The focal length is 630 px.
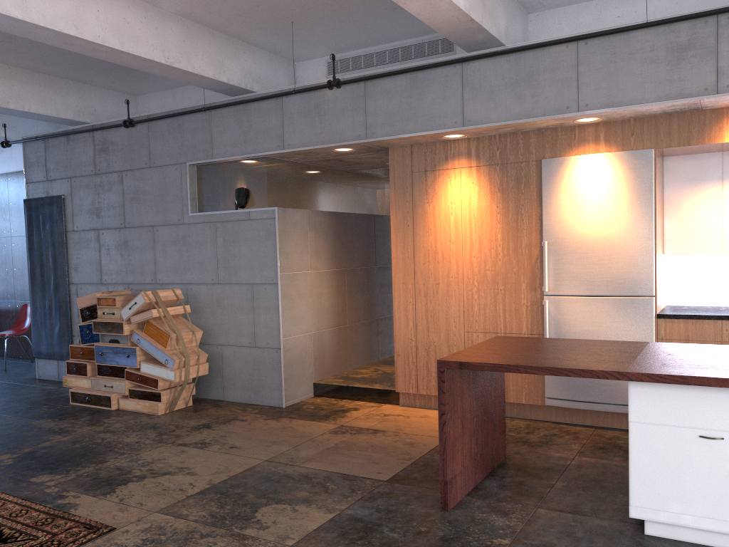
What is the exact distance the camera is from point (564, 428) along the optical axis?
5.70 m

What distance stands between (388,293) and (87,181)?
4183 millimetres

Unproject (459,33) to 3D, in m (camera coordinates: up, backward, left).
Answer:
(2.15, -5.33, -0.57)

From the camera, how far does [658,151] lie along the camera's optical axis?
544cm

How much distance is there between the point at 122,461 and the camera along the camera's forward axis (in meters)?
5.15

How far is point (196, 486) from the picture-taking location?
14.9 ft

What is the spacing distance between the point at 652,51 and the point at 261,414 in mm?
4874

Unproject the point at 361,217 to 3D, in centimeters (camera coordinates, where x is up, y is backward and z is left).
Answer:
(90, -817, 39)

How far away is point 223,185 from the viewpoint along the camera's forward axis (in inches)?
281

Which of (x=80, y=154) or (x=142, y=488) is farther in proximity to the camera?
(x=80, y=154)

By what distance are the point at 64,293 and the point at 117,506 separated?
16.7ft

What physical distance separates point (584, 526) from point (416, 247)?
340cm

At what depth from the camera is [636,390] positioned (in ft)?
11.5

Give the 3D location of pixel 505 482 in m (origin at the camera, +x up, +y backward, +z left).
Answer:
(-1.37, -4.43, -0.81)

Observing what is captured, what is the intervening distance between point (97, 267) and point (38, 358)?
187 centimetres

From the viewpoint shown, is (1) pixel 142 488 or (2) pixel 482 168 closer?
(1) pixel 142 488

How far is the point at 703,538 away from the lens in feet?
11.3

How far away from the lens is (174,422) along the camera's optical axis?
6.29 meters

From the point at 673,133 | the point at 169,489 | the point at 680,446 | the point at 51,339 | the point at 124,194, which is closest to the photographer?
the point at 680,446

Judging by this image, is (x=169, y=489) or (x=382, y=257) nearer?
(x=169, y=489)

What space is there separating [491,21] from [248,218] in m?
3.21

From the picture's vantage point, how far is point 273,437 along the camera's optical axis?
18.6ft

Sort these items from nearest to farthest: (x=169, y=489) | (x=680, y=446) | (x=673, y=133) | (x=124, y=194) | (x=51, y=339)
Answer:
1. (x=680, y=446)
2. (x=169, y=489)
3. (x=673, y=133)
4. (x=124, y=194)
5. (x=51, y=339)
